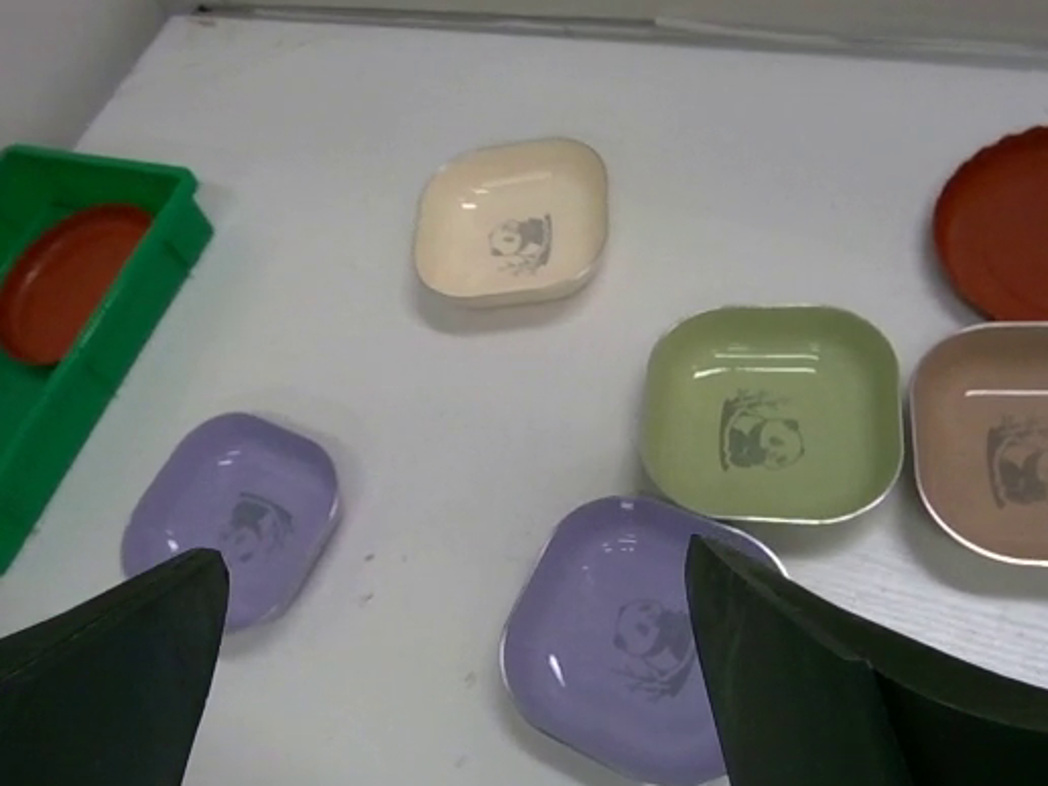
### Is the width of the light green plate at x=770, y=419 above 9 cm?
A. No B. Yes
B

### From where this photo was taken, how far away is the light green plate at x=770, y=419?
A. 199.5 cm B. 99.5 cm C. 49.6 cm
C

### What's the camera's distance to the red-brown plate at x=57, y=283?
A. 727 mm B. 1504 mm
A

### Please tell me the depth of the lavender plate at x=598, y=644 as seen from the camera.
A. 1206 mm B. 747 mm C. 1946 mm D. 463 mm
D

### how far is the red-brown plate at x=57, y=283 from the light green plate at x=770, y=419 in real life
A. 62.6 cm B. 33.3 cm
A

